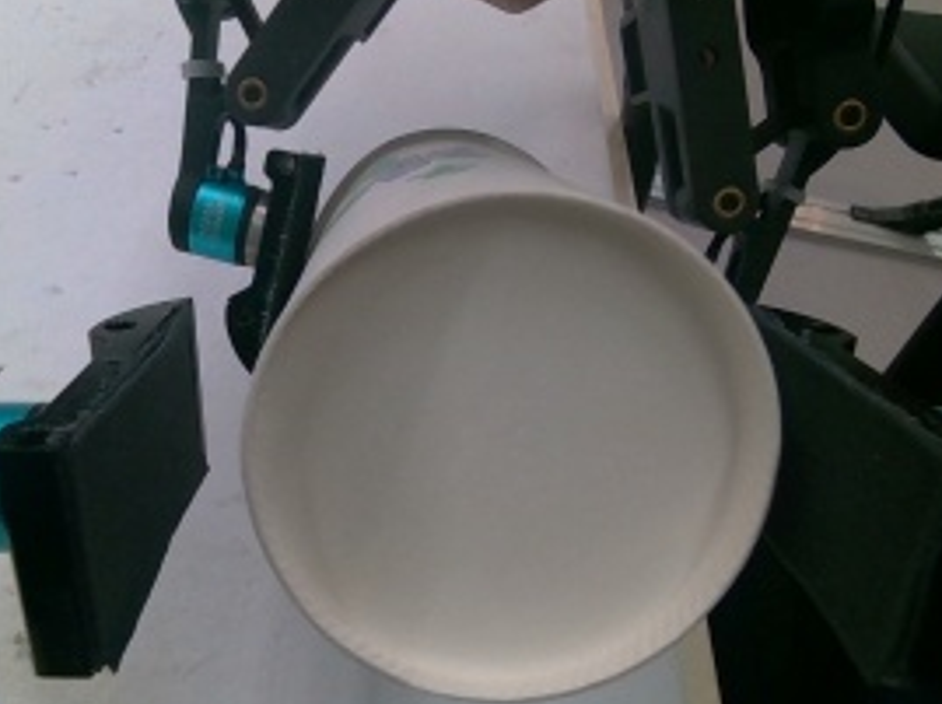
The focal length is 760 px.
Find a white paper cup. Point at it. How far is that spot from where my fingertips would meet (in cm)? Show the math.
Where the fingertips would meet: at (457, 389), depth ≈ 11.4 cm
White paper cup: at (513, 418), depth ≈ 7.7 cm
Forward = object depth - fingertip depth = 7.7 - 11.4 = -3.7 cm
Right of the fingertips ≈ 0.3 cm
Down from the fingertips ≈ 0.1 cm
Straight-line distance = √(forward² + right² + down²) = √((-3.7)² + 0.3² + 0.1²) = 3.7 cm
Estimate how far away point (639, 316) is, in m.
0.07
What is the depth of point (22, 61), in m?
0.31
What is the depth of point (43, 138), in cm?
28.5
